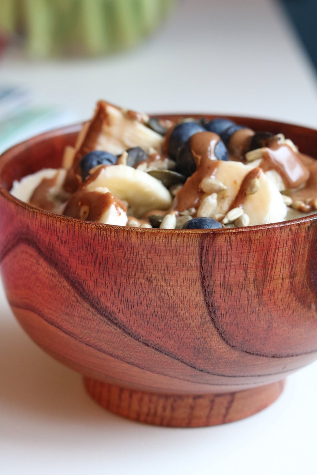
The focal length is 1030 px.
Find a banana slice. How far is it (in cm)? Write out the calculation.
Location: (116, 132)
Endpoints: (85, 130), (162, 137)
Span in pixels = √((162 - 85)² + (137 - 130)²) = 77 px
Real span ≈ 3.0 cm
Distance = focal length · real span / span in pixels = 1030 · 3.0 / 77 = 40.1 cm
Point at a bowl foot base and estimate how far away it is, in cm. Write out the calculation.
Location: (182, 404)
Endpoints: (89, 394), (273, 401)
Span in pixels = √((273 - 89)² + (401 - 394)²) = 184 px
Real span ≈ 6.5 cm
Distance = focal length · real span / span in pixels = 1030 · 6.5 / 184 = 36.4 cm
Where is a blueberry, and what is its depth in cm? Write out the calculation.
Location: (202, 224)
Endpoints: (183, 224), (220, 223)
Span in pixels = √((220 - 183)² + (224 - 223)²) = 37 px
Real span ≈ 1.2 cm
Distance = focal length · real span / span in pixels = 1030 · 1.2 / 37 = 33.4 cm
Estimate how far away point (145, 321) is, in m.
0.32
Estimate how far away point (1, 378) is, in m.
0.38
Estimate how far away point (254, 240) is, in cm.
31.1
